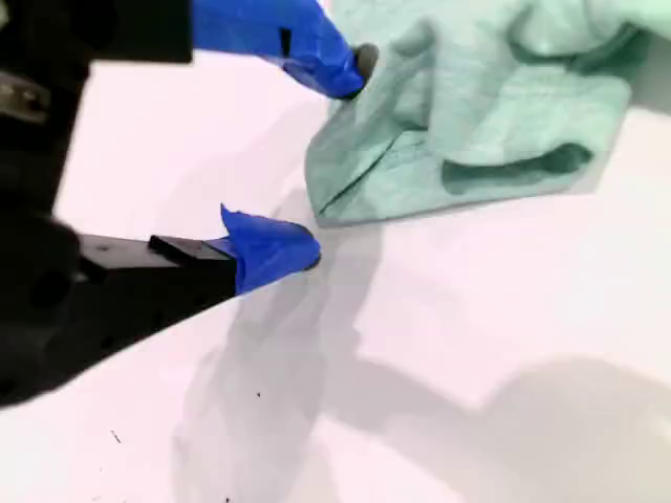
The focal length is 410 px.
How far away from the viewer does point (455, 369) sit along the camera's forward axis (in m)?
0.10

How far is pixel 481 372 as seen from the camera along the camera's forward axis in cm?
10.0
